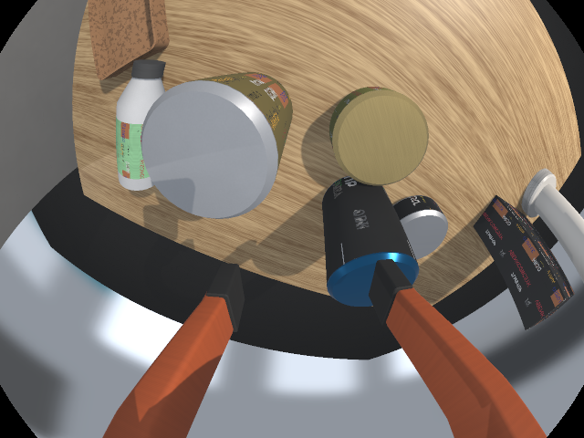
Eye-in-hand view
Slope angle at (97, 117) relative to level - 0 degrees
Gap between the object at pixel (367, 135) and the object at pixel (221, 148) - 0.033 m
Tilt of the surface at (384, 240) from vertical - 0 degrees
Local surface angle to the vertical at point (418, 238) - 90 degrees
